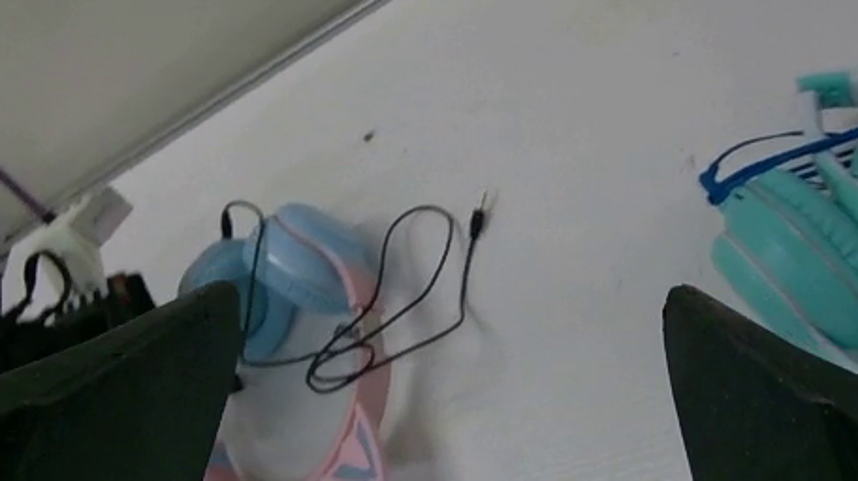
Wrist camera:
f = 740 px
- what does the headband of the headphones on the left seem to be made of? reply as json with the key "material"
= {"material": "plastic"}
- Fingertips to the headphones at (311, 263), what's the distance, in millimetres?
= 361
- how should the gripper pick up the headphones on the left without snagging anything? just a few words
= grip the headband, avoid the loose cable
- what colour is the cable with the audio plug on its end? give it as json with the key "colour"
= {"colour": "black"}
